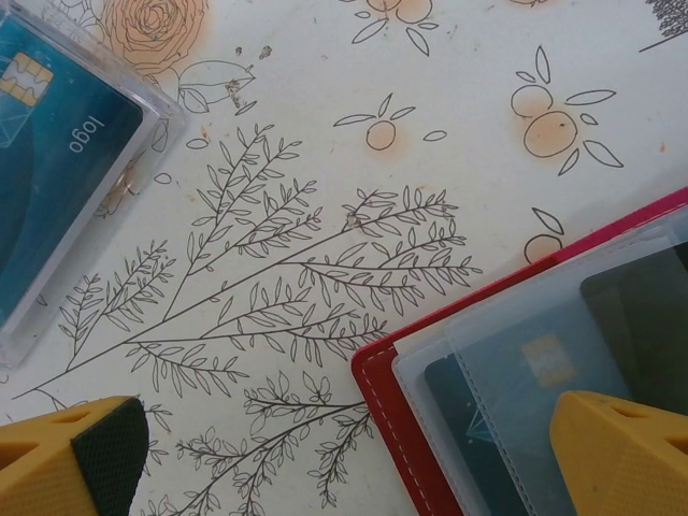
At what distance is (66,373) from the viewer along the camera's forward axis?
138 mm

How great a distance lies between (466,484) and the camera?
0.321ft

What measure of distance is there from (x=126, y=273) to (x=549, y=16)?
142mm

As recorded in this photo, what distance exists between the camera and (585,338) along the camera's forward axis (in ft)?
0.306

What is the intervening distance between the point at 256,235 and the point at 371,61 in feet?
0.195

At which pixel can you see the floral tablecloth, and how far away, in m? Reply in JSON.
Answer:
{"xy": [355, 108], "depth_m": 0.119}

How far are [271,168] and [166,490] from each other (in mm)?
102

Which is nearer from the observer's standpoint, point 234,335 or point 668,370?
point 668,370

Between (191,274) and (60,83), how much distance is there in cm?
6.2

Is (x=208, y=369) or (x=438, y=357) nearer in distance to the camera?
(x=438, y=357)

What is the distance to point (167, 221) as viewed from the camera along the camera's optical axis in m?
0.132

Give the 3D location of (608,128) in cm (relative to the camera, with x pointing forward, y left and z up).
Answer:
(10.3, -6.6, 3.2)

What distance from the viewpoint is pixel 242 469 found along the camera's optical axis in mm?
121

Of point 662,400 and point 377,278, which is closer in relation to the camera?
point 662,400

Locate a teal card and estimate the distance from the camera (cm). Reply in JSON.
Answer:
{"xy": [54, 161], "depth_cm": 12.0}

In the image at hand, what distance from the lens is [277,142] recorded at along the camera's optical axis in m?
0.125

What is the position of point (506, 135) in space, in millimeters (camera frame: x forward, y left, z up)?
(109, -43, 32)

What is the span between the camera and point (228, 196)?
12.7 cm

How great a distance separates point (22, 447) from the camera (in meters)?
0.071
